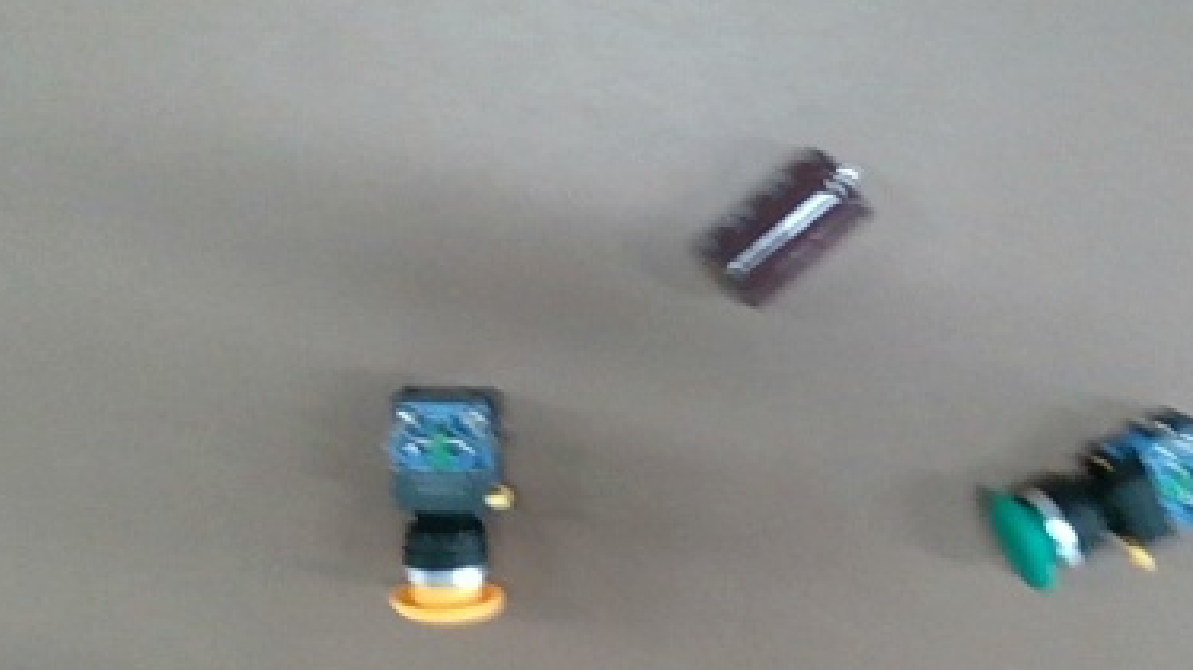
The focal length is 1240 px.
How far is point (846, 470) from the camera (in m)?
0.448
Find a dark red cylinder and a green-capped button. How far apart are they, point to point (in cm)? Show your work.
Dark red cylinder: at (779, 231), depth ≈ 40.4 cm
Green-capped button: at (1098, 505), depth ≈ 42.9 cm
Difference in the image plane ≈ 14.6 cm
Depth difference = 42.9 - 40.4 = 2.5 cm
Straight-line distance = √(difference in the image plane² + depth difference²) = √(14.6² + 2.5²) = 14.8 cm
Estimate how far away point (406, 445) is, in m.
0.413
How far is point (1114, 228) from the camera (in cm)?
43.2
